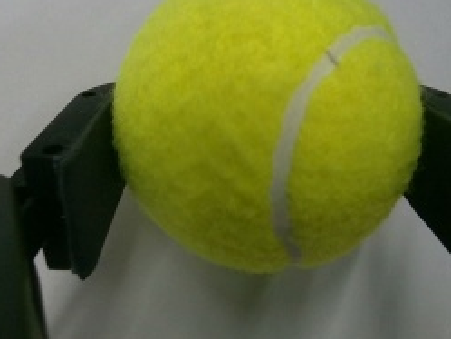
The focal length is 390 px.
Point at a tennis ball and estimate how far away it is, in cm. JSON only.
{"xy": [268, 111], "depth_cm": 6.6}
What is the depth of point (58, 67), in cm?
12.5
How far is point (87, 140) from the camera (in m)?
0.080
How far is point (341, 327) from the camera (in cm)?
10.4
